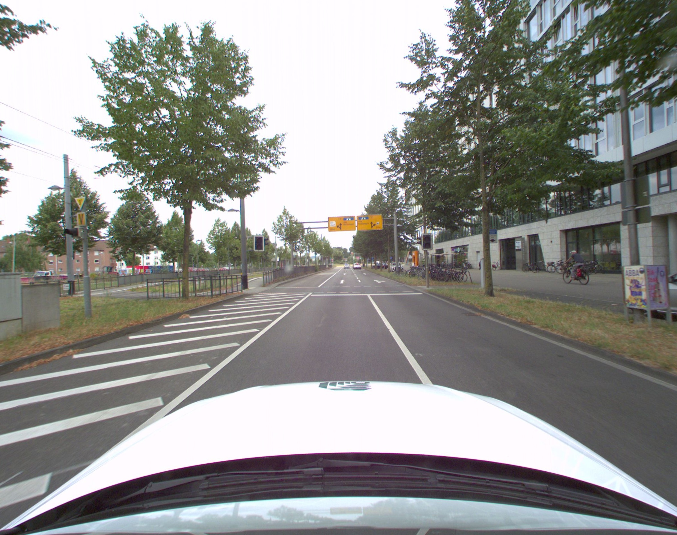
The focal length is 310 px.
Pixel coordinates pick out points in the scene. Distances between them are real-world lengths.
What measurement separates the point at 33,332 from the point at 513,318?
11079 mm

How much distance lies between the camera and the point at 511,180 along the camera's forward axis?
11735 millimetres

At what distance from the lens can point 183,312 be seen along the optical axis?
953 centimetres

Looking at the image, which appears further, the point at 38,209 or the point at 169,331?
the point at 38,209

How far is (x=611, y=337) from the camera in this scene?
212 inches

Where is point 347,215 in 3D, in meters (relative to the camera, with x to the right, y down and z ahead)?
(1.11, -6.04, 36.73)

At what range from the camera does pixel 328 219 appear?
36.7 meters

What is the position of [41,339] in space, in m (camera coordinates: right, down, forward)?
(-5.76, 1.38, 6.11)

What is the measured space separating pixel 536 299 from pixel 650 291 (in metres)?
4.49

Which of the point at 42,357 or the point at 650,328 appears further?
the point at 650,328

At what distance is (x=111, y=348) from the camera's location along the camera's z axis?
19.5 ft

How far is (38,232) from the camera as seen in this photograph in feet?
102

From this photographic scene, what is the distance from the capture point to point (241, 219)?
19274 millimetres

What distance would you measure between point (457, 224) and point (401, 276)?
9.37 metres

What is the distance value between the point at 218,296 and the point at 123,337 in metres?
6.90

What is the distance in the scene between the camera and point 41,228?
1161 inches

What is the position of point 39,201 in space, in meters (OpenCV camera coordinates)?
(-30.21, -6.58, 31.53)

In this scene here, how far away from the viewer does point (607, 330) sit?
5.92 metres

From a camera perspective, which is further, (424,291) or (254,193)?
(424,291)

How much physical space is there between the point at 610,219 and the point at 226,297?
2564cm

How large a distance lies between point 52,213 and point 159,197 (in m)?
29.0

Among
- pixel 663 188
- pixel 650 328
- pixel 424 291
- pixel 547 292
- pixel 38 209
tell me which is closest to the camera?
pixel 650 328

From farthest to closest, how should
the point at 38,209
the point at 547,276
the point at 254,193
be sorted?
the point at 38,209, the point at 547,276, the point at 254,193
